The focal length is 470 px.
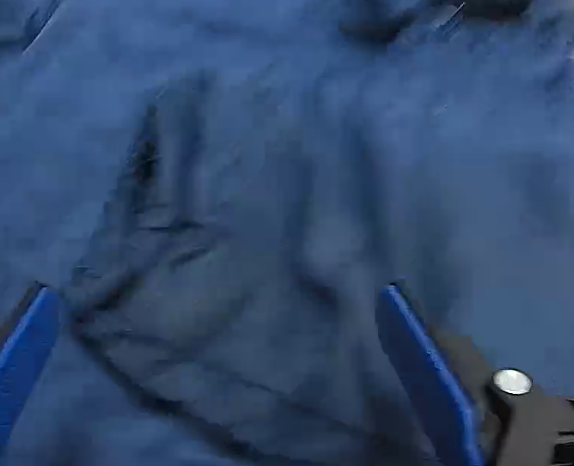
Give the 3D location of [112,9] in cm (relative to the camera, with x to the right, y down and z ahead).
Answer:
(-10.9, -14.1, 25.8)

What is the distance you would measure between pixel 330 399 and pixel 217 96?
0.526 ft

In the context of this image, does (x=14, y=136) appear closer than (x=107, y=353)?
No

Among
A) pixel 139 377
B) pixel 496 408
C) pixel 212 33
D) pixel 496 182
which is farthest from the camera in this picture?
pixel 212 33

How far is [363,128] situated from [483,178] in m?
0.064

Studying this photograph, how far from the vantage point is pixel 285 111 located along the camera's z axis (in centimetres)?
23.2

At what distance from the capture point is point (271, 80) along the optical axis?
0.818ft

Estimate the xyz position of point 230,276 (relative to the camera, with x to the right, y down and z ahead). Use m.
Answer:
(-0.021, 0.016, 0.176)

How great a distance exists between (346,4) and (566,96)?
0.531 ft

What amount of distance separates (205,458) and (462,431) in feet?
0.414

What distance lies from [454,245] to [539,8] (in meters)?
0.218

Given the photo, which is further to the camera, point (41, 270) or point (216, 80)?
point (216, 80)

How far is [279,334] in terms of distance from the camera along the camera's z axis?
17.3cm

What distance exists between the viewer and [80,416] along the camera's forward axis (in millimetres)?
173

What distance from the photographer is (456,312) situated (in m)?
0.177

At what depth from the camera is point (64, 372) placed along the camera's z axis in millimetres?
179

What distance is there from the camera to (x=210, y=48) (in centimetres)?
25.9

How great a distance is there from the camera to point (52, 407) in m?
0.172

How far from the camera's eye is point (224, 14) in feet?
0.892

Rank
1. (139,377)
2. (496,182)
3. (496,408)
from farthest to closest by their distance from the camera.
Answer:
(496,182)
(139,377)
(496,408)

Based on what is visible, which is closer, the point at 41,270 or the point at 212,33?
the point at 41,270

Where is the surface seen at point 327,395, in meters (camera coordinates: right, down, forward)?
(0.016, 0.060, 0.166)

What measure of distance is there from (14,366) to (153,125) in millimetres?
166
